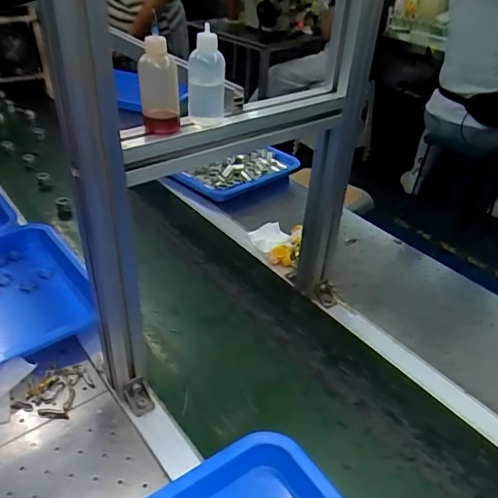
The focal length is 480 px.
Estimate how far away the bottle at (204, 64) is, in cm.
50.4
